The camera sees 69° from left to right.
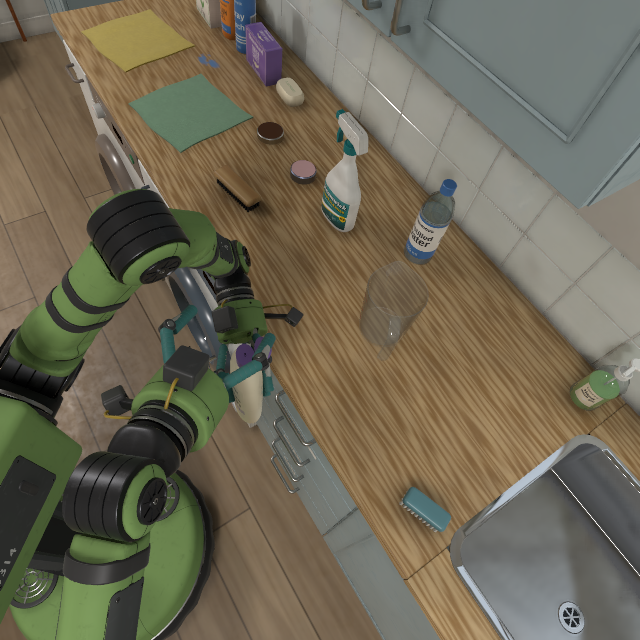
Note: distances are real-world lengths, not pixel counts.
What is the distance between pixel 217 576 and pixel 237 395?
1099 millimetres

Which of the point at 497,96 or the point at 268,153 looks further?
the point at 268,153

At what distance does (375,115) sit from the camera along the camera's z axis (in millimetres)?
1288

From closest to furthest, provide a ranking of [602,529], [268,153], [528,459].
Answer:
[528,459] < [602,529] < [268,153]

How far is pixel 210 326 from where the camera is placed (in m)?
1.330

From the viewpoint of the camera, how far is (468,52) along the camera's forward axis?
1.975 ft

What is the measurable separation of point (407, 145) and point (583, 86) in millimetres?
761

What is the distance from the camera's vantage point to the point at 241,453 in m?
1.733

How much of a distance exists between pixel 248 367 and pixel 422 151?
0.909 meters

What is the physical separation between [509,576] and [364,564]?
1.155ft

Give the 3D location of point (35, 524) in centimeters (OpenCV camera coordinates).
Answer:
(-41.2, 29.6, 67.6)

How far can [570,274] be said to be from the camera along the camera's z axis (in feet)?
3.196

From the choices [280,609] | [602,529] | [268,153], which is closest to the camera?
[602,529]

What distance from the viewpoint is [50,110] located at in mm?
2519

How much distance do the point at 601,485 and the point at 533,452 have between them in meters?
0.199

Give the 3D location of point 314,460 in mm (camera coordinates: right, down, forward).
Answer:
(-13, 340, 1130)

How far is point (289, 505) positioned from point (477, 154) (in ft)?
4.223

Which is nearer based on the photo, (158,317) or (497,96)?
(497,96)

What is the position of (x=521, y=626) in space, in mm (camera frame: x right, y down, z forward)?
(398, 605, 921)

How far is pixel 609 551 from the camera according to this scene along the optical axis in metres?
1.009

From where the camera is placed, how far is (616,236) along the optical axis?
2.811ft

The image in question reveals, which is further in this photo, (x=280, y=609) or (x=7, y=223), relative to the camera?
(x=7, y=223)

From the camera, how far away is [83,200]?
2.240m
